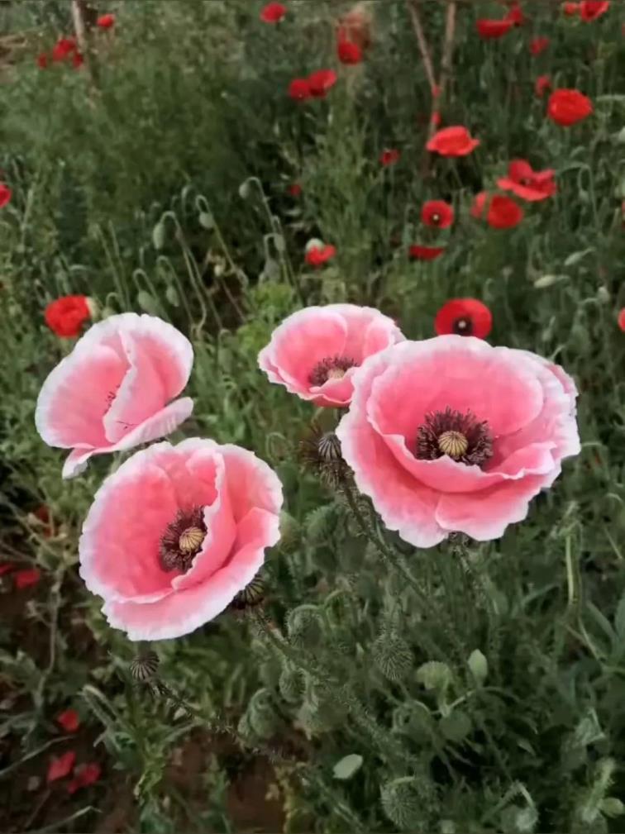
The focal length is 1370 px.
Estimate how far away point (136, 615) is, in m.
0.45
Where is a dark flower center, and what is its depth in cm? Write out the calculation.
Pixel: (454, 438)
Edges: (417, 433), (492, 442)
Apparent span = sqrt((492 - 417)^2 + (442 - 433)^2) = 76 px
Actual span ≈ 2.6 cm
Depth = focal length * actual span / apparent span = 1370 * 2.6 / 76 = 46.9 cm
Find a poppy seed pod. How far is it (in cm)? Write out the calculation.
Pixel: (392, 655)
Edges: (383, 631), (400, 679)
Apparent span = sqrt((400 - 383)^2 + (679 - 631)^2) = 51 px
Actual span ≈ 2.0 cm
Depth = focal length * actual span / apparent span = 1370 * 2.0 / 51 = 53.7 cm
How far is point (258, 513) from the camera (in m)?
0.46
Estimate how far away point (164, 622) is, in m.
0.44
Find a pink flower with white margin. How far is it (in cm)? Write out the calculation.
Pixel: (456, 436)
Edges: (345, 457), (573, 412)
Apparent span = sqrt((573 - 345)^2 + (457 - 412)^2) = 232 px
Actual span ≈ 7.8 cm
Depth = focal length * actual span / apparent span = 1370 * 7.8 / 232 = 46.1 cm
